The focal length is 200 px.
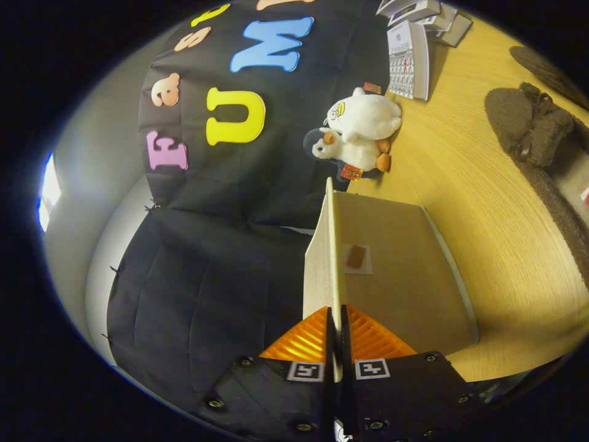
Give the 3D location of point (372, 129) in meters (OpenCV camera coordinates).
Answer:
(0.172, -0.255, 0.408)

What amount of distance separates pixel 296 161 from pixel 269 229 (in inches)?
18.27

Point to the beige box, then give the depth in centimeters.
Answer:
(409, 282), 17.3 centimeters

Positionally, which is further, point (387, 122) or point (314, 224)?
point (314, 224)

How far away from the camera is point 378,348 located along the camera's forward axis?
78mm

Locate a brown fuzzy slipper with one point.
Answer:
[556, 178]

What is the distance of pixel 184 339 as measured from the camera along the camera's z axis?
26.72 inches

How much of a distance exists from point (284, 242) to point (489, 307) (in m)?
1.001

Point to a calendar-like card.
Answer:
[409,58]

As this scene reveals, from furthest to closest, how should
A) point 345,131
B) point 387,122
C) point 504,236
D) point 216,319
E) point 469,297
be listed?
point 216,319 → point 345,131 → point 387,122 → point 469,297 → point 504,236

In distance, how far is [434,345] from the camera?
121 mm

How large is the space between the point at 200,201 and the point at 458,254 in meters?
1.217

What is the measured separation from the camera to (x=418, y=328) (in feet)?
0.444

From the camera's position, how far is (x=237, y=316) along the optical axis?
80.9 cm

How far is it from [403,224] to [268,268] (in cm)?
84.3

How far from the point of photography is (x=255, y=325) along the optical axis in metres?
0.790

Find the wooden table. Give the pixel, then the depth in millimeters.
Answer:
(477, 202), 184 millimeters

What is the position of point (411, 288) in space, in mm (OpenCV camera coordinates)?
(116, 79, 168)

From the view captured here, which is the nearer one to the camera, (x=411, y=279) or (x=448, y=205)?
(x=411, y=279)

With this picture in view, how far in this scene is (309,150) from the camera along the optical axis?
0.493 m

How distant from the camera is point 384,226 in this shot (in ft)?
0.743
